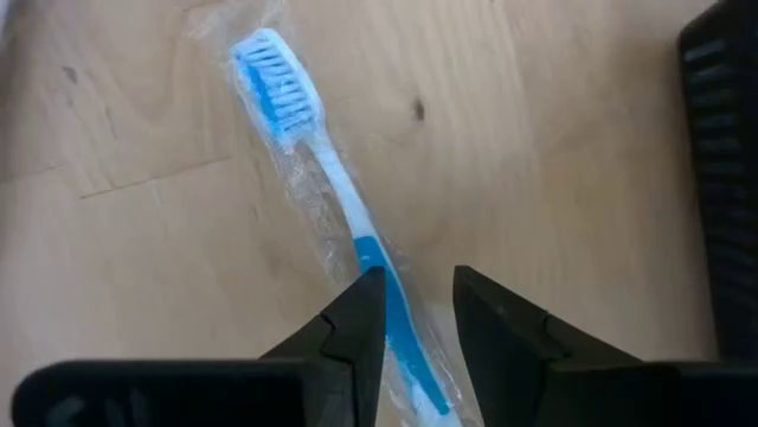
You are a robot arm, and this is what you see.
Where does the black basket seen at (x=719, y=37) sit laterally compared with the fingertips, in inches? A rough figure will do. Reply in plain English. The arm's lateral step to align the jaws with the black basket seen at (x=719, y=37) is 3 in to the right.
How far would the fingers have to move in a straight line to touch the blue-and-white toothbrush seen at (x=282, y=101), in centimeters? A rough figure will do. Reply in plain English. The blue-and-white toothbrush seen at (x=282, y=101) is located 7 cm from the end effector's fingertips.
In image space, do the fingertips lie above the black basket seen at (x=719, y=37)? No.
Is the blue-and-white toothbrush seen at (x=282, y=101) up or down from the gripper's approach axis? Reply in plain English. In gripper coordinates, the vertical direction toward the blue-and-white toothbrush seen at (x=282, y=101) is up.
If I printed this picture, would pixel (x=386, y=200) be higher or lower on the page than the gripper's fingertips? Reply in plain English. Pixel (x=386, y=200) is higher in the picture.
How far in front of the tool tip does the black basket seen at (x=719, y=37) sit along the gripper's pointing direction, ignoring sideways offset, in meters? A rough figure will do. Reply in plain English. Along where the gripper points, the separation between its tips and the black basket seen at (x=719, y=37) is 0.02 m.
